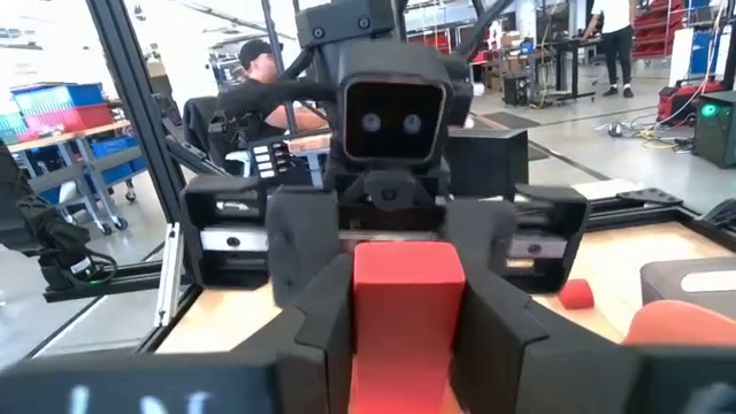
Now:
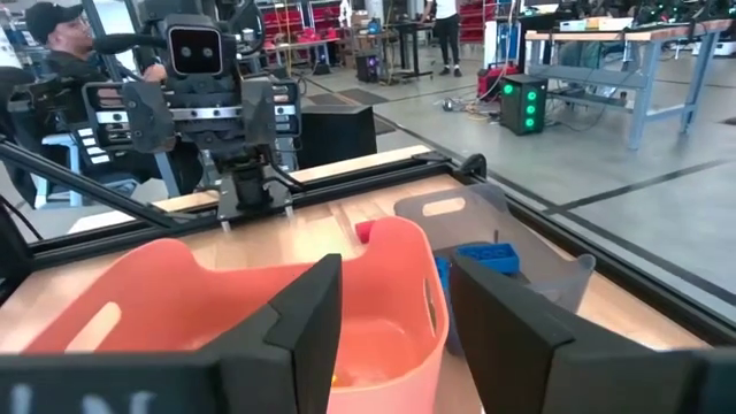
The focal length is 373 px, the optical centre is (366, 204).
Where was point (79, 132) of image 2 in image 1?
[254, 150]
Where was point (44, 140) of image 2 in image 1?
[227, 156]
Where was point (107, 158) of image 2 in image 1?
[273, 173]
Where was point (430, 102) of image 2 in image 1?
[592, 127]
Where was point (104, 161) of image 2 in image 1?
[270, 176]
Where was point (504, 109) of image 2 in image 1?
[700, 135]
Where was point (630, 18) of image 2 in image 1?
out of view
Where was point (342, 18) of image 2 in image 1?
[491, 41]
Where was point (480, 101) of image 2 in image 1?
[660, 126]
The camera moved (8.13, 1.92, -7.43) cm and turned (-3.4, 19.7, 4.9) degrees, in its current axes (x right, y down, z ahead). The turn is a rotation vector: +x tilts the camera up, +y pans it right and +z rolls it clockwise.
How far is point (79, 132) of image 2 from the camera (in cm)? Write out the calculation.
Same point in image 1: (254, 150)
Lens distortion: small
Corrected for the turn = (254, 150) rotated by (3.4, -19.7, -4.9) degrees = (82, 132)
Parallax in x = 82 − 79 = 3 px, too small to triangulate
Depth ≈ 162.4 cm
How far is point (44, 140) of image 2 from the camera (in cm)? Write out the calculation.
Same point in image 1: (227, 156)
Lens distortion: small
Corrected for the turn = (227, 156) rotated by (3.4, -19.7, -4.9) degrees = (43, 141)
Parallax in x = 43 − 44 = -1 px, too small to triangulate
Depth ≈ 155.5 cm
